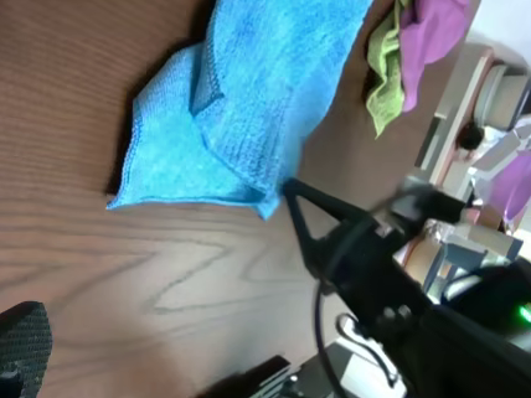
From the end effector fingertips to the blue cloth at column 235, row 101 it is 210 millimetres.
